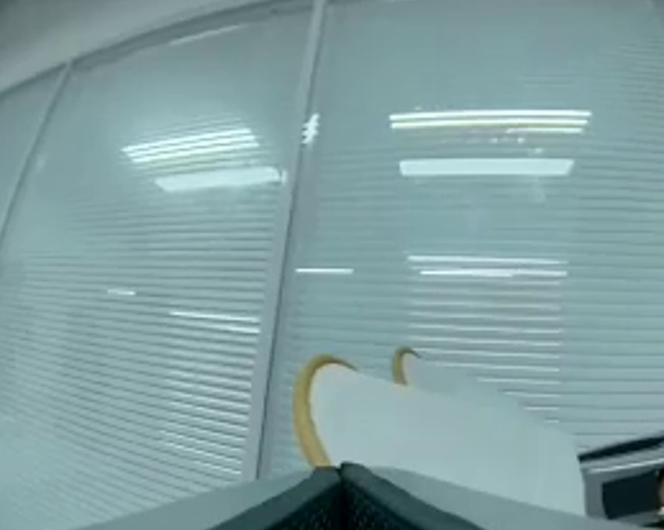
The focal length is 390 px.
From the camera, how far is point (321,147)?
roughly 84.2 cm

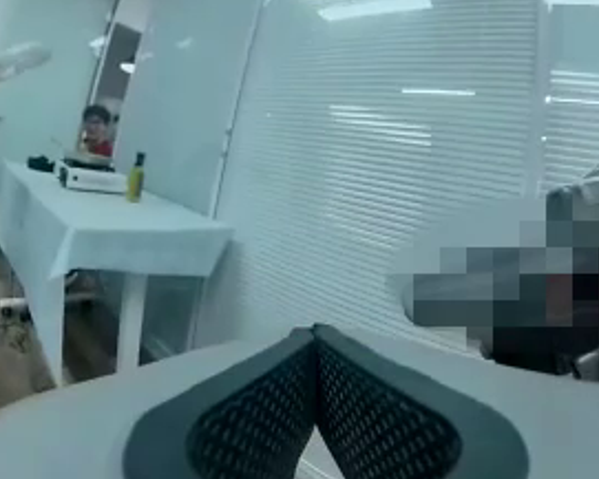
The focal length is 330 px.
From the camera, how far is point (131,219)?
roughly 99.6 cm

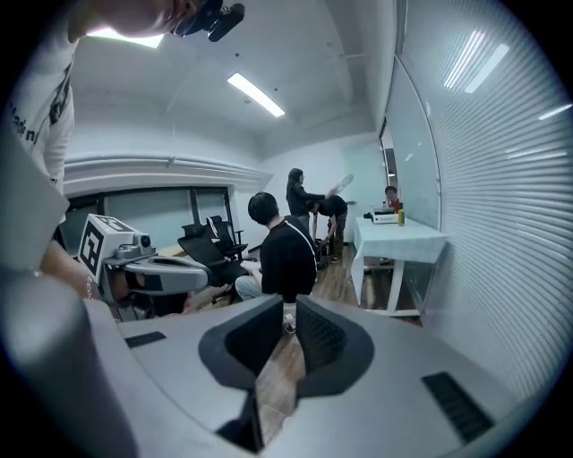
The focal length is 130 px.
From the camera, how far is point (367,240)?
roughly 79.6 cm

